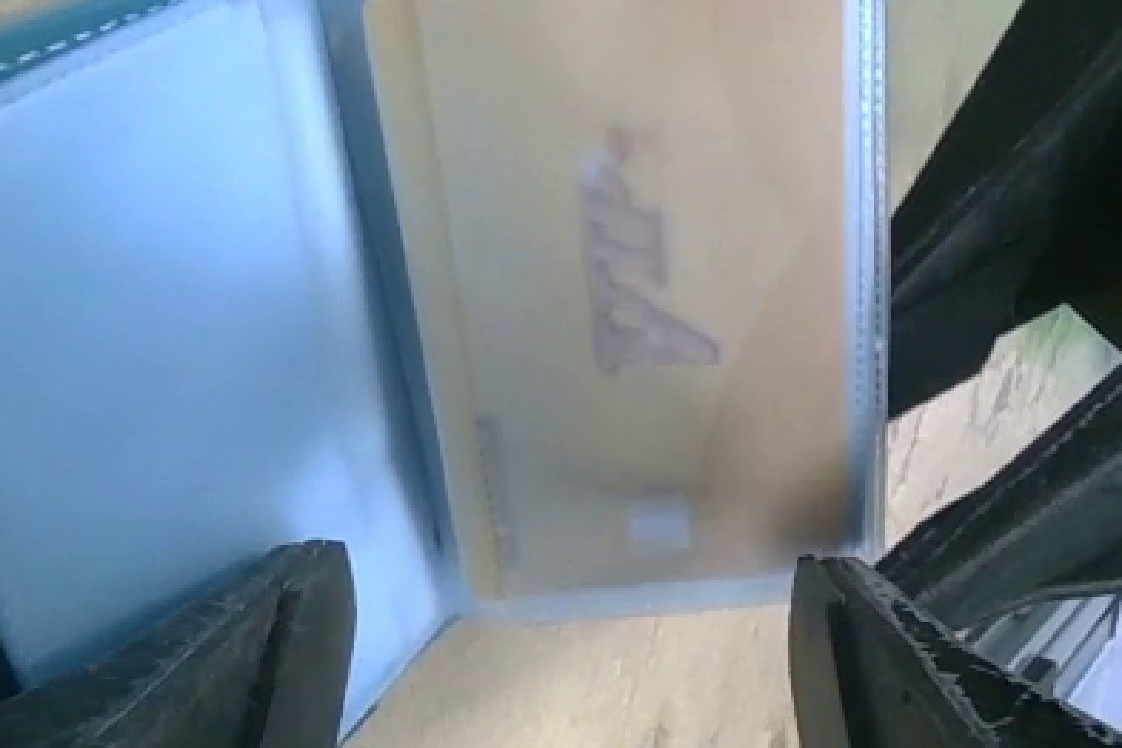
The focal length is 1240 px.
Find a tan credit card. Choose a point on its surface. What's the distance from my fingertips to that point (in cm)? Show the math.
Where the fingertips would meet: pixel (568, 575), depth ≈ 14.8 cm
Tan credit card: pixel (618, 95), depth ≈ 13.2 cm
Forward = object depth − fingertip depth = 13.2 − 14.8 = -1.6 cm
Right of the fingertips ≈ 0.6 cm
Down from the fingertips ≈ -5.4 cm
Distance = √(forward² + right² + down²) = √((-1.6)² + 0.6² + (-5.4)²) = 5.7 cm
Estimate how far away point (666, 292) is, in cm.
14.4
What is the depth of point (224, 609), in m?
0.114
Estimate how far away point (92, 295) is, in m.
0.112
